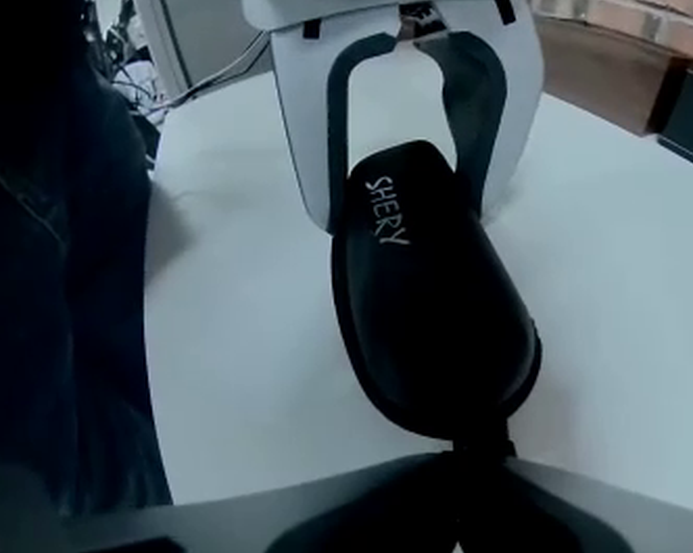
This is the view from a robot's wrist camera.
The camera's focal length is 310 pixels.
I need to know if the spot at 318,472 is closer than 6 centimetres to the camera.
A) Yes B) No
B) No
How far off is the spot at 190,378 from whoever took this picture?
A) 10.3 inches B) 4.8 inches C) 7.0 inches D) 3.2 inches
C) 7.0 inches
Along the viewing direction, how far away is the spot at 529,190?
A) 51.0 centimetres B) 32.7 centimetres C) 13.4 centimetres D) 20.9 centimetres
D) 20.9 centimetres
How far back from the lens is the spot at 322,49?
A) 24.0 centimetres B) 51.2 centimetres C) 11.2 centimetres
C) 11.2 centimetres
